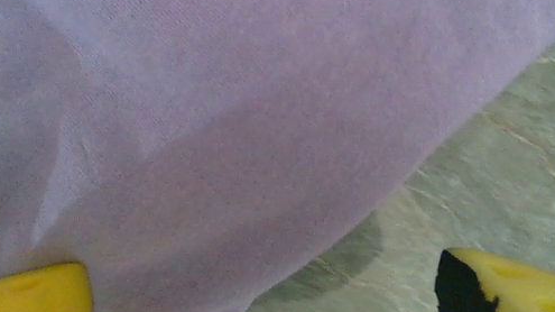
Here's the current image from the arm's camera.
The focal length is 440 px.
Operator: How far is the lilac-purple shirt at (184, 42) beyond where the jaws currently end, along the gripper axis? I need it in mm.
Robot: about 27 mm
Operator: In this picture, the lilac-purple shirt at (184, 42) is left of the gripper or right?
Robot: left
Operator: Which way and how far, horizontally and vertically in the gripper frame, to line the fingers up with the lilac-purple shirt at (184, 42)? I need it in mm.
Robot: 18 mm left, then 42 mm up
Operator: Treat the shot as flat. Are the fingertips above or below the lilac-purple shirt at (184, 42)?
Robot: below
